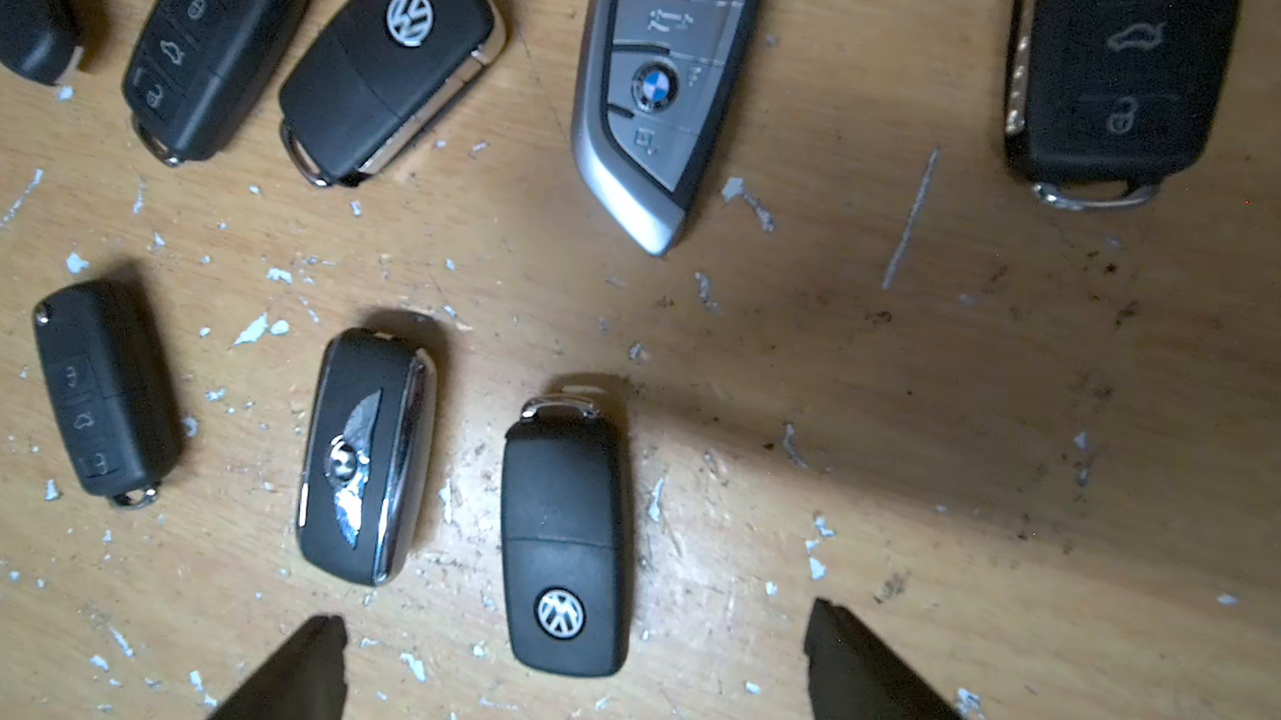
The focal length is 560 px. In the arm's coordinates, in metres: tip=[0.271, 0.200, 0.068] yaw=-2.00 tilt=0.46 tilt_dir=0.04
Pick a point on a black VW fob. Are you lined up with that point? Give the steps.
Black VW fob: at (562, 545)
Where the gripper would land: (605, 531)
Gap right in the image ≈ -0.010 m
Gap up in the image ≈ -0.005 m
Image right, in the arm's axes = (cos(yaw), sin(yaw)) = (cos(-2.00), sin(-2.00)) = (-0.416, -0.909)
Image up, in the arm's axes = (-sin(yaw), cos(yaw)) = (0.909, -0.416)
Move = gap right × image right + gap up × image up = -0.010 × (-0.416, -0.909) + (-0.005) × (0.909, -0.416) = (0.000, 0.011) m
Target = tip + move = (0.271, 0.200) + (0.000, 0.011) = (0.271, 0.211) m
Distance to move = √(0.000² + 0.011²) = 0.011 m
Lined up (within 0.02 m)? 0.011 < 0.02, so yes
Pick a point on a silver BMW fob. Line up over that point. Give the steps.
Silver BMW fob: at (671, 62)
Where the gripper would land: (605, 531)
Gap right in the image ≈ 0.014 m
Gap up in the image ≈ 0.104 m
Image right, in the arm's axes = (cos(yaw), sin(yaw)) = (cos(-2.00), sin(-2.00)) = (-0.416, -0.909)
Image up, in the arm's axes = (-sin(yaw), cos(yaw)) = (0.909, -0.416)
Move = gap right × image right + gap up × image up = 0.014 × (-0.416, -0.909) + 0.104 × (0.909, -0.416) = (0.089, -0.056) m
Target = tip + move = (0.271, 0.200) + (0.089, -0.056) = (0.360, 0.144) m
Distance to move = √(0.089² + (-0.056)²) = 0.105 m
Lined up before moving (within 0.02 m)? 0.105 ≥ 0.02, so no
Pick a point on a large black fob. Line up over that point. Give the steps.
Large black fob: at (1129, 9)
Where the gripper would land: (605, 531)
Gap right in the image ≈ 0.102 m
Gap up in the image ≈ 0.107 m
Image right, in the arm's axes = (cos(yaw), sin(yaw)) = (cos(-2.00), sin(-2.00)) = (-0.416, -0.909)
Image up, in the arm's axes = (-sin(yaw), cos(yaw)) = (0.909, -0.416)
Move = gap right × image right + gap up × image up = 0.102 × (-0.416, -0.909) + 0.107 × (0.909, -0.416) = (0.055, -0.137) m
Target = tip + move = (0.271, 0.200) + (0.055, -0.137) = (0.326, 0.063) m
Distance to move = √(0.055² + (-0.137)²) = 0.148 m
Lined up before moving (within 0.02 m)? 0.148 ≥ 0.02, so no
